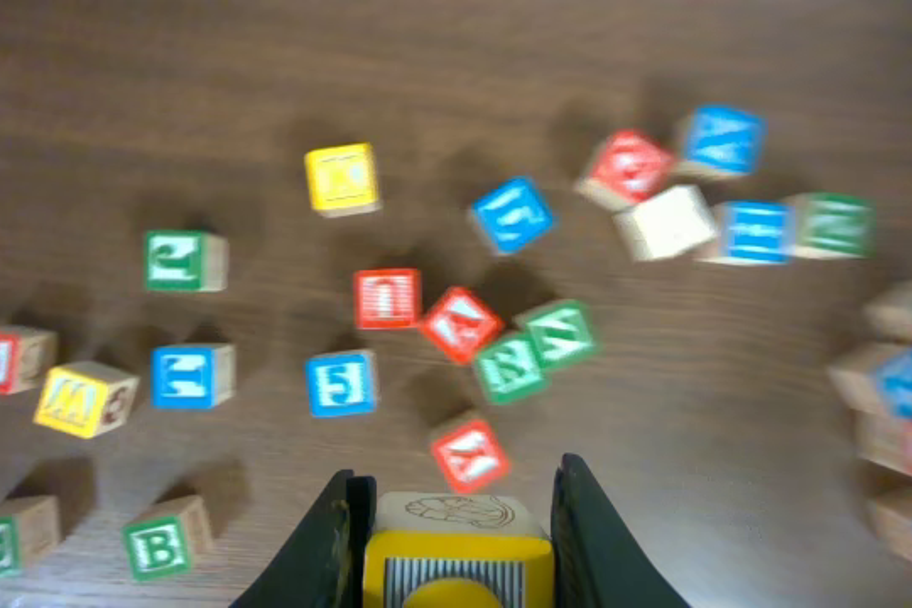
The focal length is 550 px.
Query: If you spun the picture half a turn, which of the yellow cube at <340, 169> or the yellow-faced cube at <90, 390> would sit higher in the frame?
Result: The yellow-faced cube.
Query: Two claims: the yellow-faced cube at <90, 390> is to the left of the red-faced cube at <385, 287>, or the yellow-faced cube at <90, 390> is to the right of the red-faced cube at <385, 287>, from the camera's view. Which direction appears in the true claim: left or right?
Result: Left.
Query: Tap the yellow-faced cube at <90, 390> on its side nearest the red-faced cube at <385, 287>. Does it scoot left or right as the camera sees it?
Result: Left.
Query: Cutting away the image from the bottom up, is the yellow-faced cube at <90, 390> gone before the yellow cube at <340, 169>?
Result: Yes.
